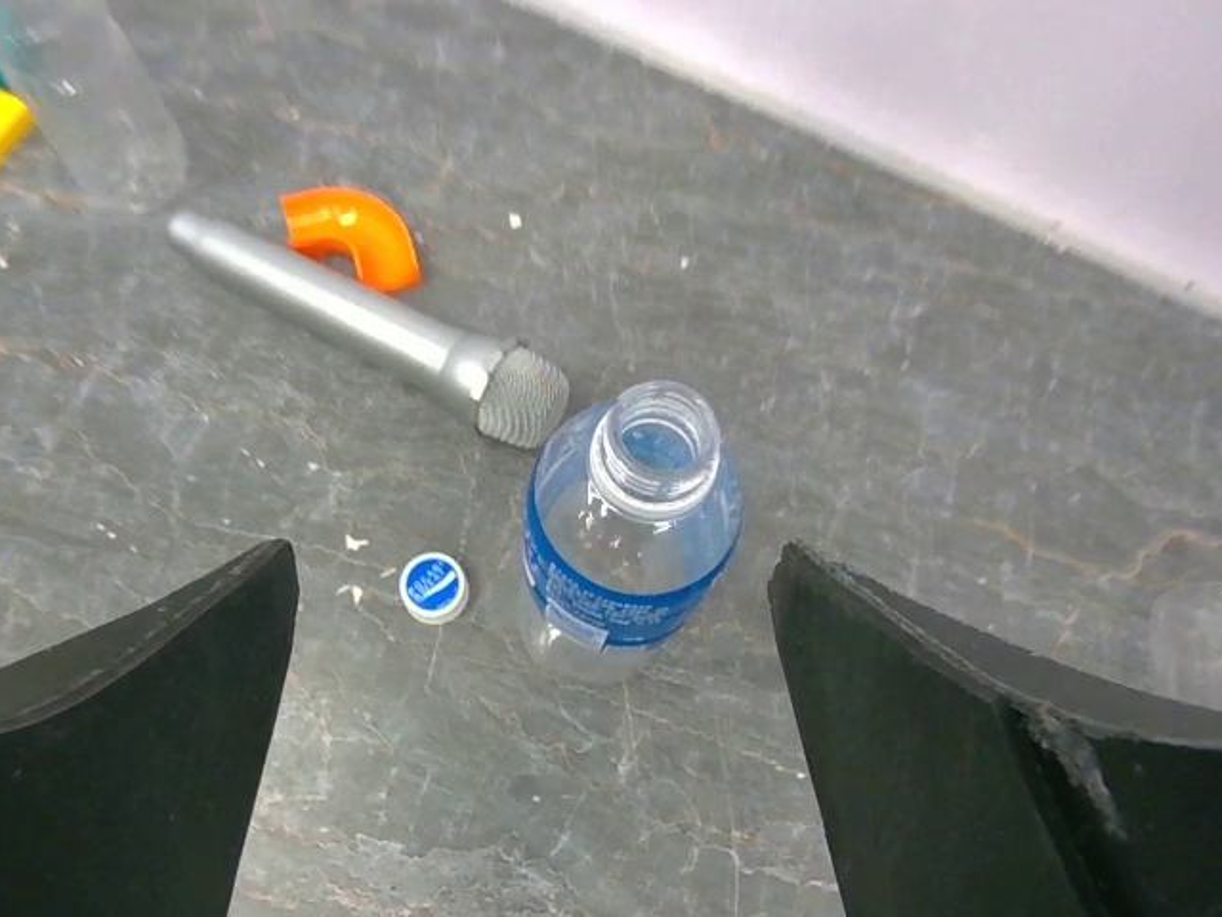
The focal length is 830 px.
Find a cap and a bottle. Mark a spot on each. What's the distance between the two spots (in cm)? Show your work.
Cap: at (430, 577), depth ≈ 37.4 cm
Bottle: at (632, 501), depth ≈ 20.1 cm
Offset across the image ≈ 8.4 cm
Depth offset = 37.4 - 20.1 = 17.3 cm
Straight-line distance = √(offset across the image² + depth offset²) = √(8.4² + 17.3²) = 19.2 cm
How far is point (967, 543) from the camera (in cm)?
39.6
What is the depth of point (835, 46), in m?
0.474
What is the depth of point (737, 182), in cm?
47.9
